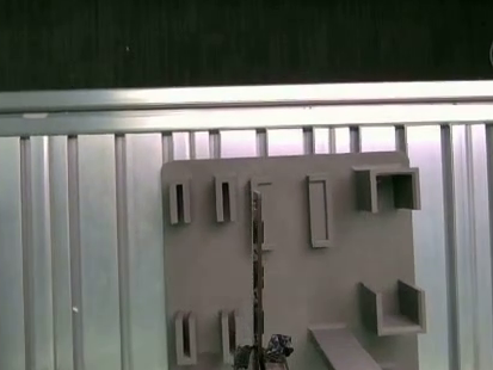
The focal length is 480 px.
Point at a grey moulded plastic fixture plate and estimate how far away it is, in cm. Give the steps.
Pixel: (343, 294)
Edge pixels: (166, 289), (413, 279)
Size in the image = √((413 − 166)² + (289 − 279)²) = 247 px
Physical size ≈ 20.5 cm
Distance from the camera = focal length × physical size ÷ size in the image = 480 × 20.5 ÷ 247 = 39.8 cm
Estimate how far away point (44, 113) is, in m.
0.400
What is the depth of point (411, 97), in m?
0.404
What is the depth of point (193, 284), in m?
0.389
